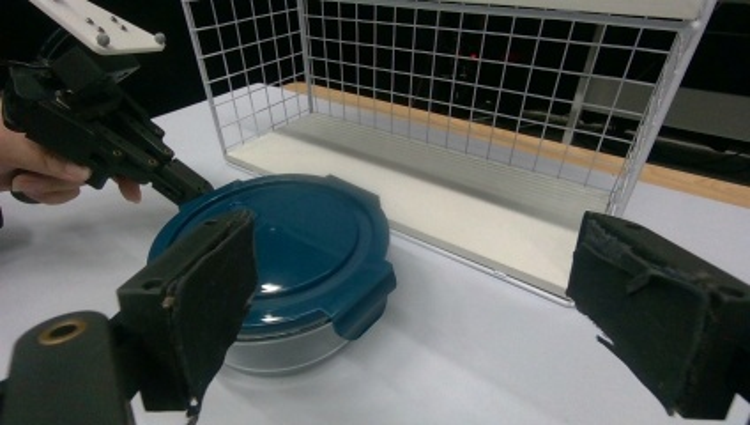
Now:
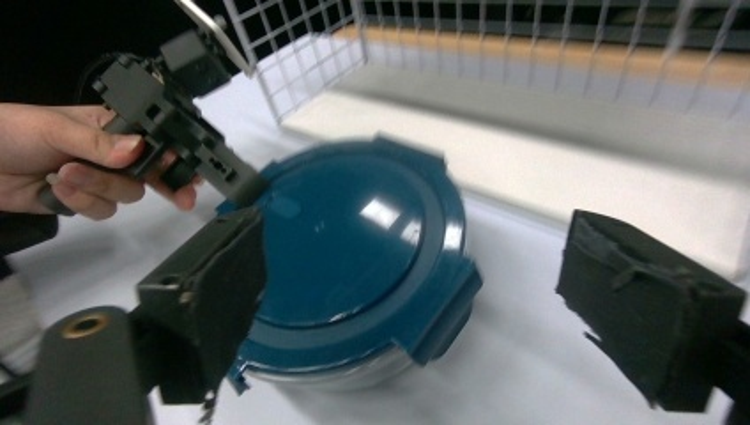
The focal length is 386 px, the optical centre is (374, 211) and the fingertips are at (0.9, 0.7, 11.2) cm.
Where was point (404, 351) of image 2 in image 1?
[329, 320]
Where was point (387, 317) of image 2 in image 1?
[318, 295]
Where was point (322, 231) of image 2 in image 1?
[273, 232]
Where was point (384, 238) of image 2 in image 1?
[324, 243]
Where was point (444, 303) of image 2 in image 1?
[365, 291]
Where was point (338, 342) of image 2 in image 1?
[274, 310]
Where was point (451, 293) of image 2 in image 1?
[372, 284]
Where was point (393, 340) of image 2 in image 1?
[321, 309]
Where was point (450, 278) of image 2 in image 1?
[372, 274]
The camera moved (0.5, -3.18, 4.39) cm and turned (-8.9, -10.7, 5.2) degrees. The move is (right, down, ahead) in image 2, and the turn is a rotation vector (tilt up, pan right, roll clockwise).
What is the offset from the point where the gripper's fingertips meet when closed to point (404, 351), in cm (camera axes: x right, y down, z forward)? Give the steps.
Same point in image 1: (329, 320)
Lens distortion: small
Corrected for the turn = (329, 320) rotated by (8.9, 10.7, -5.2) degrees = (409, 258)
Parallax in y = 258 − 351 = -93 px
Pixels from centre = 258 − 211 = 47 px
Depth = (focal length × move down − pixels from centre × move ahead) / parallax = (386 × (-3.18) − 47 × 4.39) / (-93) = (-1227.48 − 206.33) / (-93) = -1433.81 / (-93) = 15.4 cm
Right of the camera = (x − centre x) × depth / focal length = (404 − 374) × 15.4 / 386 = 1.2 cm
Down from the camera = (y − centre y) × depth / focal length = (351 − 211) × 15.4 / 386 = 5.6 cm
Offset = (right, down, depth) − fingertips = (1.2, 5.6, 15.4) − (0.9, 0.7, 11.2) = (0.3, 4.9, 4.2) cm
Would the fingertips close on that exact spot? no
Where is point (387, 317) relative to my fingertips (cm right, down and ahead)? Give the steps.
Same point in image 1: (318, 295)
Lens distortion: small
Corrected for the turn = (318, 295) rotated by (8.9, 10.7, -5.2) degrees = (396, 235)
Parallax in y = 235 − 317 = -82 px
Pixels from centre = 235 − 211 = 24 px
Depth = (focal length × move down − pixels from centre × move ahead) / parallax = (386 × (-3.18) − 24 × 4.39) / (-82) = (-1227.48 − 105.36) / (-82) = -1332.84 / (-82) = 16.3 cm
Right of the camera = (x − centre x) × depth / focal length = (387 − 374) × 16.3 / 386 = 0.5 cm
Down from the camera = (y − centre y) × depth / focal length = (317 − 211) × 16.3 / 386 = 4.5 cm
Offset = (right, down, depth) − fingertips = (0.5, 4.5, 16.3) − (0.9, 0.7, 11.2) = (-0.4, 3.8, 5.1) cm
Would the fingertips close on that exact spot? no
